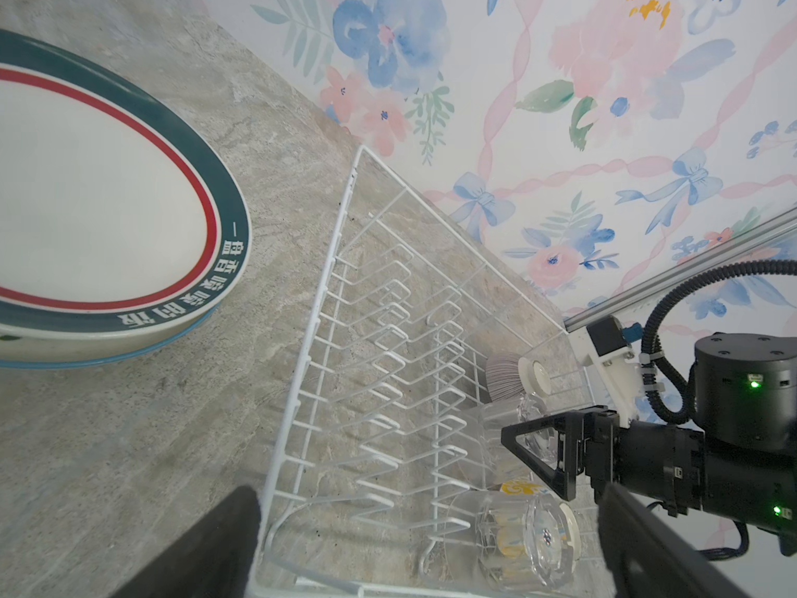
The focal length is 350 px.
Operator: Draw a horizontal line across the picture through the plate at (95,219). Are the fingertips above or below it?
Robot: The fingertips appear below the plate at (95,219) in the picture.
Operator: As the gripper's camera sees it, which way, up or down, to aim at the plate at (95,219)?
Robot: Shift up.
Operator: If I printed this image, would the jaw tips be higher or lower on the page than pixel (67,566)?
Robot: In the image, the jaw tips appear higher than pixel (67,566).
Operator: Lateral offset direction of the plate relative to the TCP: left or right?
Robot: Easy: left.
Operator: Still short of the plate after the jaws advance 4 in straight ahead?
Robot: Yes.
